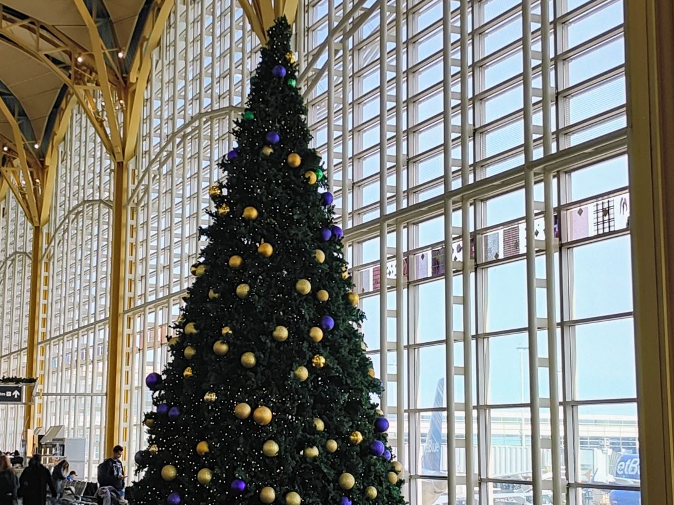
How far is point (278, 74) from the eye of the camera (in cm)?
1789

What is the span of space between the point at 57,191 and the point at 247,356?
33.2 m

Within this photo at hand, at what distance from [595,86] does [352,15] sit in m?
8.18

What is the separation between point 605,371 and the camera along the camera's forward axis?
16.7m

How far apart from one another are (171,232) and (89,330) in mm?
9320

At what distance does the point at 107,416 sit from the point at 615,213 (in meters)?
24.1

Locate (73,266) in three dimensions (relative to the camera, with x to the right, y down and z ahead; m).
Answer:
(-9.53, 0.50, 44.98)

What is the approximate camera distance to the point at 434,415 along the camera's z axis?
21124 mm

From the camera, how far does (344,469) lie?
656 inches

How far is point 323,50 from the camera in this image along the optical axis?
25.6 m

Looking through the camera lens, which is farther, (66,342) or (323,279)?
(66,342)

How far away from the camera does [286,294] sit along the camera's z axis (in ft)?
55.7

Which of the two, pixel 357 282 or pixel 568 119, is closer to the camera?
pixel 568 119

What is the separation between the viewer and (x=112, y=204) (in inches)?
1540

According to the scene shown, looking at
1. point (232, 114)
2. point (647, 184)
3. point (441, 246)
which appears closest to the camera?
point (647, 184)

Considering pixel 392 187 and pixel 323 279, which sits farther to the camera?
pixel 392 187

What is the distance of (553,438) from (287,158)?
5337 mm

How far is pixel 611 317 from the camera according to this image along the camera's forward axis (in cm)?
1646

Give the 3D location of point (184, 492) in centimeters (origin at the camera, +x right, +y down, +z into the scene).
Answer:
(-200, 314, 1642)

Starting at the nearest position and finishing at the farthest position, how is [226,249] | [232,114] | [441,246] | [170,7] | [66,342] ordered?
[226,249]
[441,246]
[232,114]
[170,7]
[66,342]

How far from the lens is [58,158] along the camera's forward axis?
47613mm

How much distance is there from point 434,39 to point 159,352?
16.2 metres

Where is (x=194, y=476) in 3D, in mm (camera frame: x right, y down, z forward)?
(-1872, 2938, 16396)
